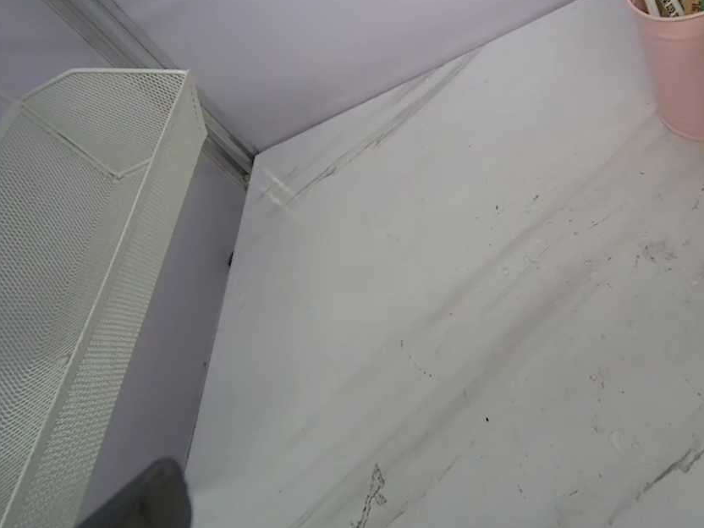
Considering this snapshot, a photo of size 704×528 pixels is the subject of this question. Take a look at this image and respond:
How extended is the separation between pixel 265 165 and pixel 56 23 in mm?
239

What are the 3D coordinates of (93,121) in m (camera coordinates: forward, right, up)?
(0.530, -0.210, 0.117)

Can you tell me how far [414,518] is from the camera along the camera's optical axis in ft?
1.27

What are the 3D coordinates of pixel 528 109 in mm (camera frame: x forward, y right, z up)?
(504, 165, 135)

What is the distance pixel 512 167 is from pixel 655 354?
8.02 inches

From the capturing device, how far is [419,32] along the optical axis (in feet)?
2.05

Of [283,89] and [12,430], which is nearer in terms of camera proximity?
[12,430]

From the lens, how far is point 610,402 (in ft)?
1.12

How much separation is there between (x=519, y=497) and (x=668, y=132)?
272 mm

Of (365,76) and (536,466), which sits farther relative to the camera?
(365,76)

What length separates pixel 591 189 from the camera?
41.9 cm

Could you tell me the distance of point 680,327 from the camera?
0.33 metres

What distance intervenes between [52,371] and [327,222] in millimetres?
240

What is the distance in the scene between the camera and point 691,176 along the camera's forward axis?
1.219 feet

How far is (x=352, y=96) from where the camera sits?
0.70 metres

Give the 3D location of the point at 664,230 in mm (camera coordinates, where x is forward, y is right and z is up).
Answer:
(366, 219, 20)

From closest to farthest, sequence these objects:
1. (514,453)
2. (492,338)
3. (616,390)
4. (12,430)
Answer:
(616,390) < (514,453) < (492,338) < (12,430)

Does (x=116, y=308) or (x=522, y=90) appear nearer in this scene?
(x=116, y=308)

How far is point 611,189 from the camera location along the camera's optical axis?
408mm

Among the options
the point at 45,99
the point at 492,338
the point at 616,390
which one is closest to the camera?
the point at 616,390

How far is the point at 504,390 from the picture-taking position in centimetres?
38.9

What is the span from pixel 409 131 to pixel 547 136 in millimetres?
162

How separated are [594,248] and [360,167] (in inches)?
11.13
